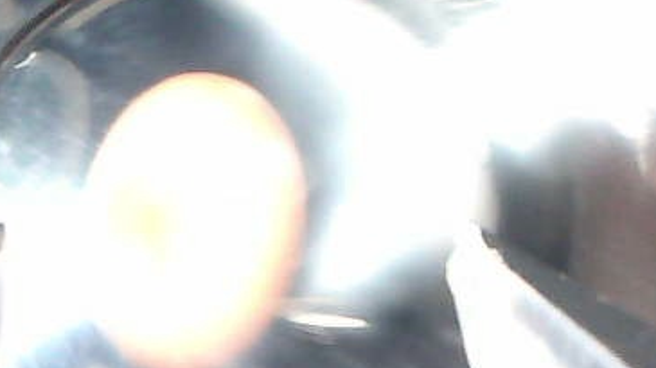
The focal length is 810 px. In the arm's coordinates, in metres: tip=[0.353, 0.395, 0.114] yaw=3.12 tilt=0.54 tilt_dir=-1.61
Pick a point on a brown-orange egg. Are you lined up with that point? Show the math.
Brown-orange egg: pixel (196, 218)
Going straight down, the gripper lands at: (230, 236)
Gap right in the picture ≈ -0.009 m
Gap up in the picture ≈ 0.005 m
Picture right, in the arm's axes = (cos(yaw), sin(yaw)) = (cos(3.12), sin(3.12)) = (-1.000, 0.022)
Picture up, in the arm's axes = (-sin(yaw), cos(yaw)) = (-0.022, -1.000)
Move = gap right × picture right + gap up × picture up = -0.009 × (-1.000, 0.022) + 0.005 × (-0.022, -1.000) = (0.009, -0.005) m
Goal = tip + move = (0.353, 0.395) + (0.009, -0.005) = (0.362, 0.390) m
Length of the move = √(0.009² + (-0.005)²) = 0.010 m
Lined up (within 0.02 m)? 0.010 < 0.02, so yes
